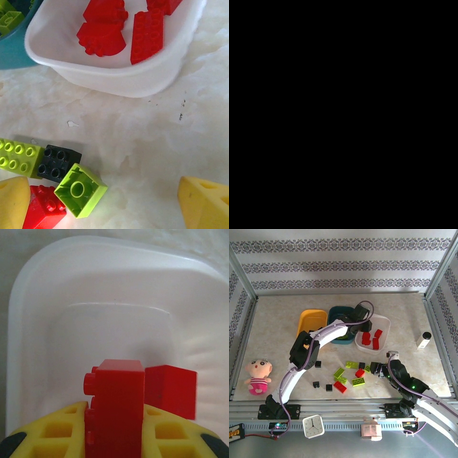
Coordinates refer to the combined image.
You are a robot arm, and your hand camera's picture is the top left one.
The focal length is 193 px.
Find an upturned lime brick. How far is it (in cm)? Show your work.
Position in the image: (79, 189)
Edges: (62, 179), (96, 203)
Span in pixels = √((96 − 62)² + (203 − 179)²) = 42 px
Physical span ≈ 3.6 cm
Depth = focal length × physical span / span in pixels = 193 × 3.6 / 42 = 16.5 cm
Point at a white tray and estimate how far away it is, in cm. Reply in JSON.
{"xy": [141, 79], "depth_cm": 17.0}
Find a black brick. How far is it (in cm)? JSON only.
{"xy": [58, 163], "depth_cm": 18.0}
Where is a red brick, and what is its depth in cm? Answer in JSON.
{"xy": [44, 207], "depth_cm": 15.9}
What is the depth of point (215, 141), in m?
0.156
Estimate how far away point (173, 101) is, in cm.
18.2
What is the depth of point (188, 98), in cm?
17.8
